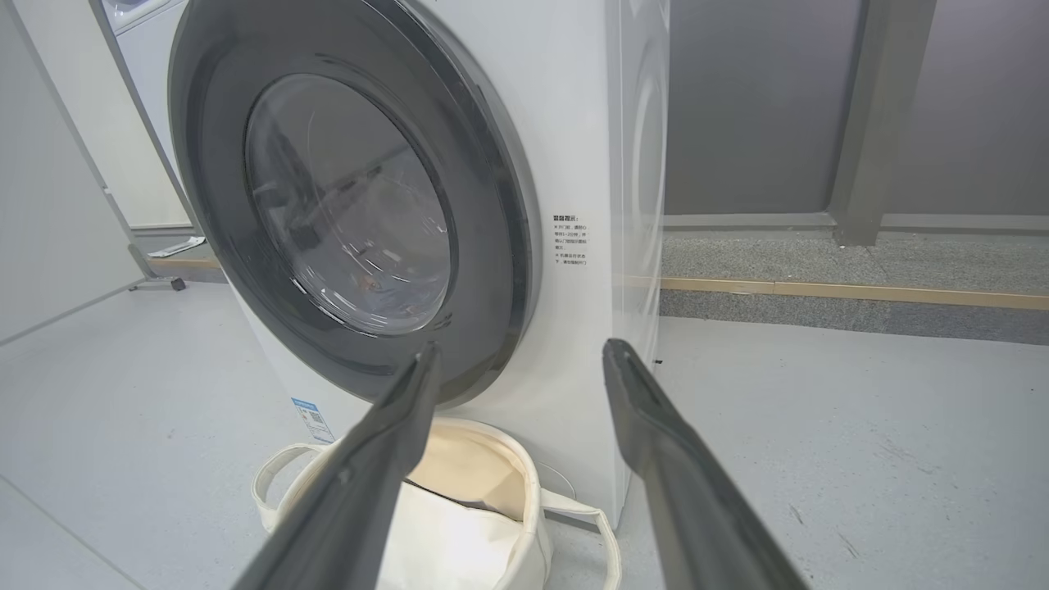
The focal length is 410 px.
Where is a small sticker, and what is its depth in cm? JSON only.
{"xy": [569, 228], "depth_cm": 36.8}
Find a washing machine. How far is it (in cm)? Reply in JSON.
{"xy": [420, 138], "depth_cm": 35.1}
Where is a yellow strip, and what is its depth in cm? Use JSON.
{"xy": [810, 289], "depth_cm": 93.6}
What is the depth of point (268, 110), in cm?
45.7
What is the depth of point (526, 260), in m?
0.36
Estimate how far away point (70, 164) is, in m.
1.47
